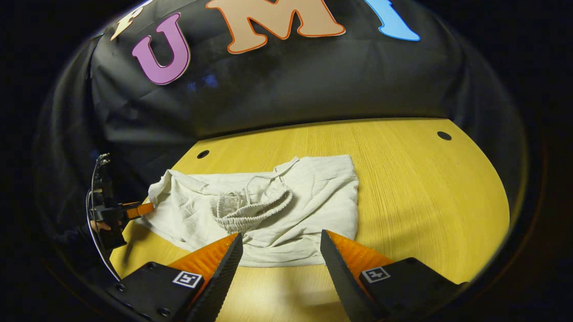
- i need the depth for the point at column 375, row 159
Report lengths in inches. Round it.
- Roughly 13 in.
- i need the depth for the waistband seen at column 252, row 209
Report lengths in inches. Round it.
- Roughly 9 in.
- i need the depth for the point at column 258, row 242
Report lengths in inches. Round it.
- Roughly 9 in.
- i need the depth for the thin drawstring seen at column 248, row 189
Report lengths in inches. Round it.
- Roughly 12 in.
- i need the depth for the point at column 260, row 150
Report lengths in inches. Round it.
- Roughly 20 in.
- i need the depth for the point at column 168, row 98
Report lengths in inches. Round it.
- Roughly 17 in.
